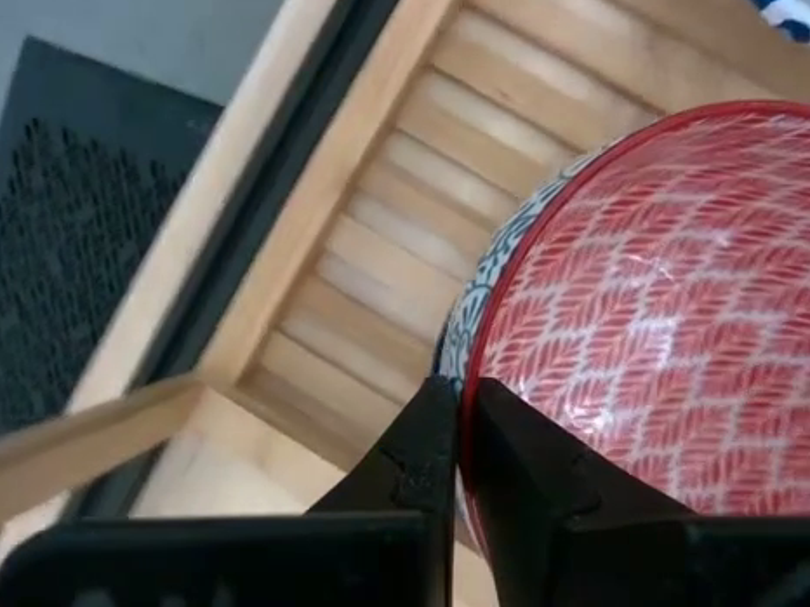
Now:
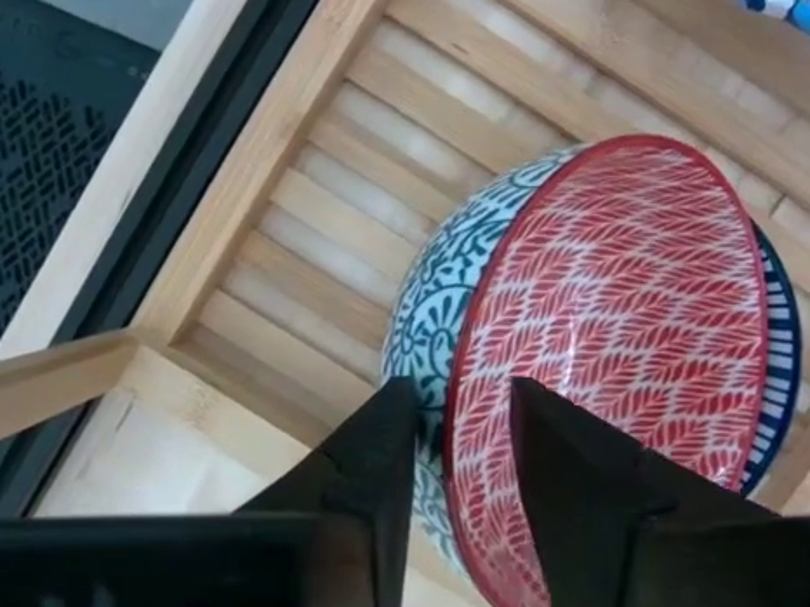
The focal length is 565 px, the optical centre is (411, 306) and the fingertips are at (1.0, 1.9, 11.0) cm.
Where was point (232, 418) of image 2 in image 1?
[290, 456]
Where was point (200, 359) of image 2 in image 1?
[260, 399]
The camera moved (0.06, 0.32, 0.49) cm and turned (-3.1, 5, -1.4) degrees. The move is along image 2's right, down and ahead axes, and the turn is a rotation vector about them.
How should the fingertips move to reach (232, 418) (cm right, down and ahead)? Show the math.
Same point in image 1: (290, 456)
Lens distortion: small
With the camera's turn undone = (290, 456) rotated by (3.1, -5, 1.4) degrees = (236, 423)
Shift in y = 423 − 418 = 5 px, too small to triangulate
Estimated depth ≈ 19.1 cm
Right of the camera = (x − centre x) × depth ÷ focal length = (232 − 411) × 19.1 ÷ 565 = -6.1 cm
Down from the camera = (y − centre y) × depth ÷ focal length = (418 − 306) × 19.1 ÷ 565 = 3.8 cm
Offset = (right, down, depth) − fingertips = (-6.1, 3.8, 19.1) − (1.0, 1.9, 11.0) = (-7.1, 1.9, 8.1) cm
Would the fingertips close on that exact spot? no
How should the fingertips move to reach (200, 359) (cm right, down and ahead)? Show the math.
Same point in image 1: (260, 399)
Lens distortion: small
With the camera's turn undone = (260, 399) rotated by (3.1, -5, 1.4) degrees = (205, 366)
Shift in y = 366 − 359 = 7 px, too small to triangulate
Estimated depth ≈ 20.3 cm
Right of the camera = (x − centre x) × depth ÷ focal length = (200 − 411) × 20.3 ÷ 565 = -7.6 cm
Down from the camera = (y − centre y) × depth ÷ focal length = (359 − 306) × 20.3 ÷ 565 = 1.9 cm
Offset = (right, down, depth) − fingertips = (-7.6, 1.9, 20.3) − (1.0, 1.9, 11.0) = (-8.6, 0.0, 9.3) cm
Would the fingertips close on that exact spot? no
